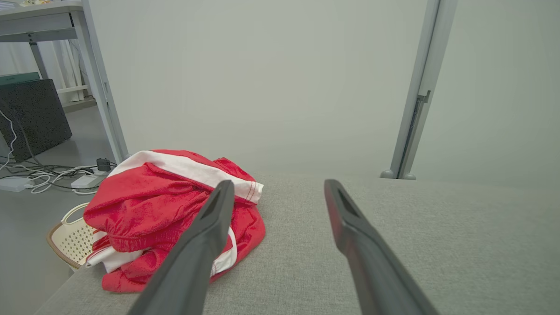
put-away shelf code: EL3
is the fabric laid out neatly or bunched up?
bunched up
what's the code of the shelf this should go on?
EL3
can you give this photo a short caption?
red and white cloth on a grey surface
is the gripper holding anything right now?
no, nothing
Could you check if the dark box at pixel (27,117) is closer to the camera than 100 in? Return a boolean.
True
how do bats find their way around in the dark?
most of them use echolocation, making sounds and listening for the echoes.
